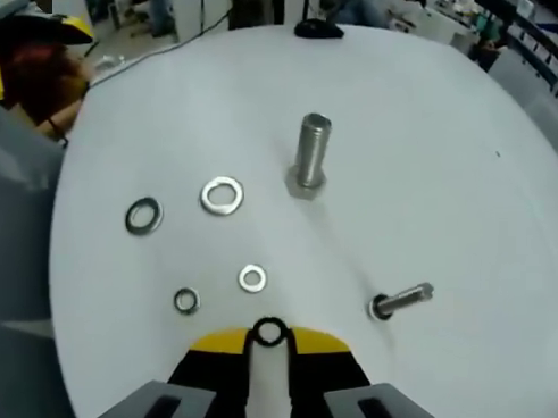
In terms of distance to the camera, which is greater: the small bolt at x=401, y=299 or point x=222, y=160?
point x=222, y=160
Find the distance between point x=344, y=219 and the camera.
~18.1 cm
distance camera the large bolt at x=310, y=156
~15.7 cm
